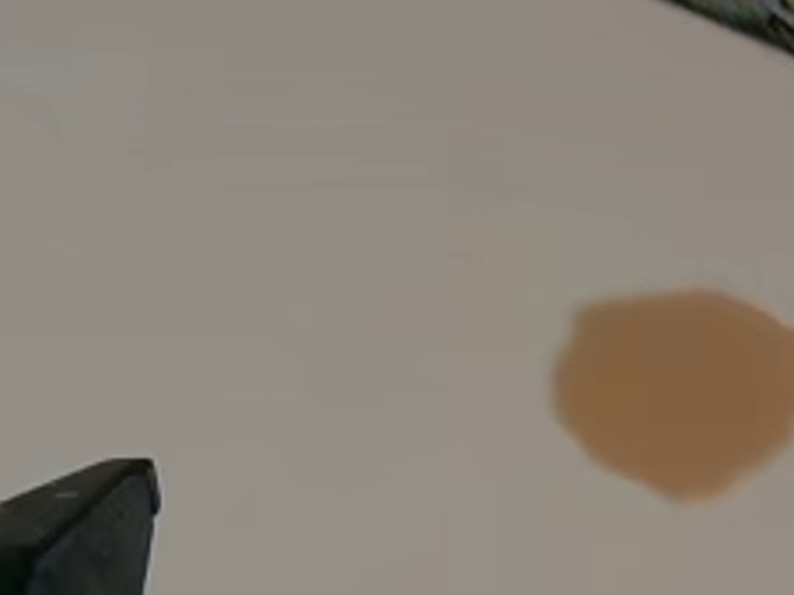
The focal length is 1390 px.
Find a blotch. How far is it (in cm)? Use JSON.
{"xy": [690, 386], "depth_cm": 28.5}
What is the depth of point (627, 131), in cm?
33.9
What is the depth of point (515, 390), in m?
0.28
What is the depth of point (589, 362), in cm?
28.4
